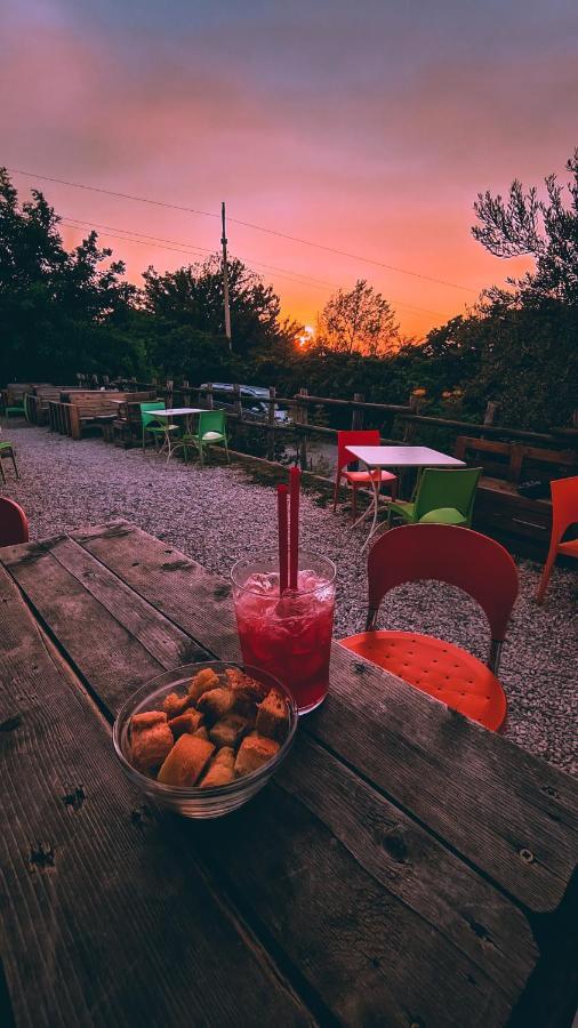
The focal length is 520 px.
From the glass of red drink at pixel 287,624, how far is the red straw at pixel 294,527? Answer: 7.5 cm
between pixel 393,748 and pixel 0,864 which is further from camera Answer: pixel 393,748
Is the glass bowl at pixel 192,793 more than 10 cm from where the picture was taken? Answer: yes
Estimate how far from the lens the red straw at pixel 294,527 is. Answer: 39.2 cm
